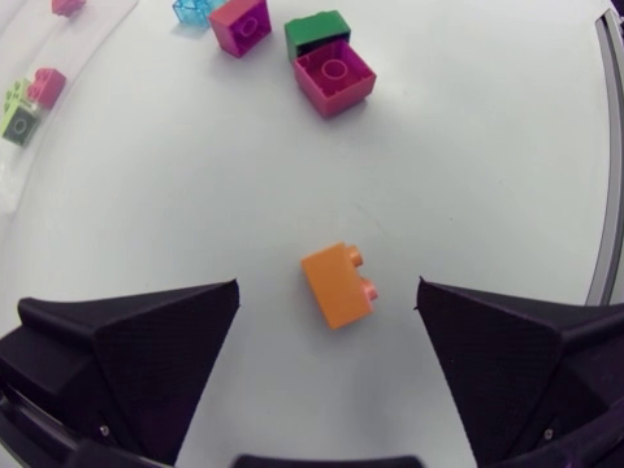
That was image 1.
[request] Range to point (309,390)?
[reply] 5.6 inches
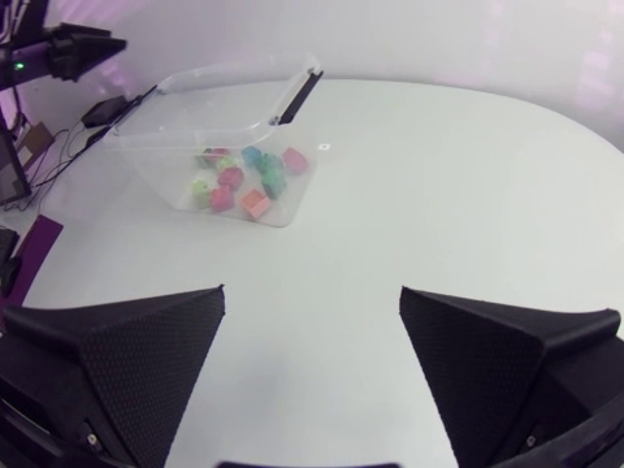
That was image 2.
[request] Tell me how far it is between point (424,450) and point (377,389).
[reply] 3.3 inches
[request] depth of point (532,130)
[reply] 16.7 inches
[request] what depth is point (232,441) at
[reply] 9.8 inches
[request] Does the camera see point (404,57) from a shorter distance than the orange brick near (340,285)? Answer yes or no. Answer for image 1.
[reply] no
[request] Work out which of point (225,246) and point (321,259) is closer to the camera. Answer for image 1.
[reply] point (321,259)
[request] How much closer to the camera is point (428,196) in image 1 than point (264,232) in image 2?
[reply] 10.1 inches
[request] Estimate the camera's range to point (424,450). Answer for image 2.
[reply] 8.3 inches
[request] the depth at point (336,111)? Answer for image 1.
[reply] 5.9 inches
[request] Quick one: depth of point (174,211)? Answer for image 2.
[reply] 18.6 inches
